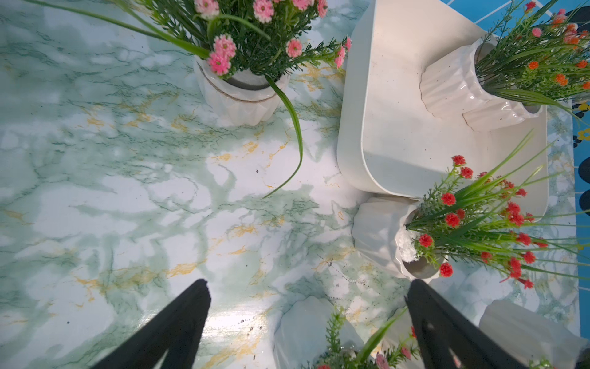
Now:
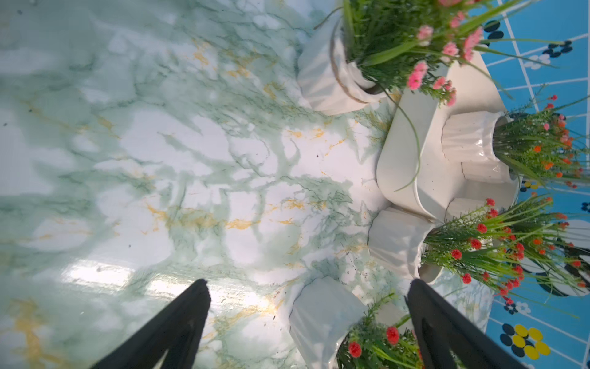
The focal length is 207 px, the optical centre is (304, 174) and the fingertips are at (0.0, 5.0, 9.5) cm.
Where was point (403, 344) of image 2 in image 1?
out of view
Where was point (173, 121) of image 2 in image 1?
[82, 190]
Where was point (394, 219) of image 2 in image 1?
[372, 211]
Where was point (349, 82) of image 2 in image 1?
[224, 88]
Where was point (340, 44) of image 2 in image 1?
[198, 57]
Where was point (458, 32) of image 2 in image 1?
out of view
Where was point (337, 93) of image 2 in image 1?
[227, 103]
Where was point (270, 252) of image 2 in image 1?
[229, 288]
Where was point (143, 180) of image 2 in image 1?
[66, 255]
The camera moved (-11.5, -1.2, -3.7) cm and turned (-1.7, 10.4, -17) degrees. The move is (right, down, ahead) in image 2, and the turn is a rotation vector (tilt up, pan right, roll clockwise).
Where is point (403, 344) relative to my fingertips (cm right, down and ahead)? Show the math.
Same point in image 1: out of view, so can't triangulate
Depth by eye: about 17.0 cm
Right of the camera: about 8.2 cm
Down from the camera: about 13.2 cm
From the fingertips = (right, down, depth) - fingertips = (8.2, 13.2, 17.0) - (0.0, 5.0, 9.5) = (8.2, 8.2, 7.5) cm
If I closed now, would that point be between the fingertips? no
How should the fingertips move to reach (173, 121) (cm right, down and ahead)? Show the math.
Same point in image 1: (82, 190)
Lens distortion: small
Without the rotation = (82, 190) rotated by (1.7, -10.4, 17) degrees = (-12, 98)
Parallax in x = -12 - 173 = -185 px
Pixels from centre = -12 - 304 = -316 px
Depth = (focal length * move right - pixels from centre * move ahead) / parallax = (207 * (-11.5) - (-316) * (-3.7)) / (-185) = (-2380.5 - 1169.2) / (-185) = -3549.7 / (-185) = 19.2 cm
Right of the camera: about -12.2 cm
Down from the camera: about -4.6 cm
From the fingertips = (right, down, depth) - fingertips = (-12.2, -4.6, 19.2) - (0.0, 5.0, 9.5) = (-12.2, -9.6, 9.7) cm
If I closed now, would that point be between the fingertips? no
